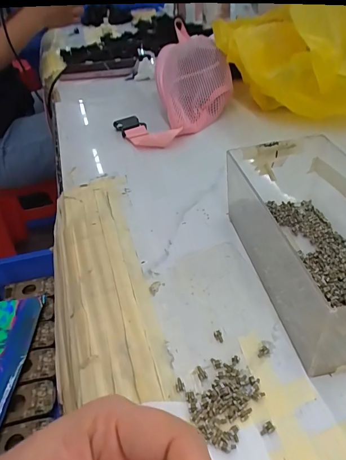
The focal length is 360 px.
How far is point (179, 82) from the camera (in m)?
0.517
